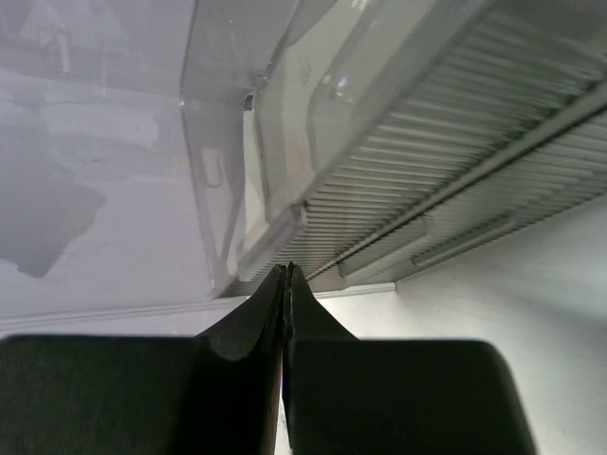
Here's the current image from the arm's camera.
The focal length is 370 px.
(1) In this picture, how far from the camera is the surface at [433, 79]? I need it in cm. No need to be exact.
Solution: roughly 8cm
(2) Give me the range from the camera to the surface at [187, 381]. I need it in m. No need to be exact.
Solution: roughly 0.03m
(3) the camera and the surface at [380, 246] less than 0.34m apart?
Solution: yep
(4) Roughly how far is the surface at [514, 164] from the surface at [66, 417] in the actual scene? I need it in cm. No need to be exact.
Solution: roughly 13cm
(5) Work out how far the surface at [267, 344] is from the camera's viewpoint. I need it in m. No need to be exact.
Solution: roughly 0.08m
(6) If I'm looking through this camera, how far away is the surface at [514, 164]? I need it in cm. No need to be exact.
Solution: roughly 12cm
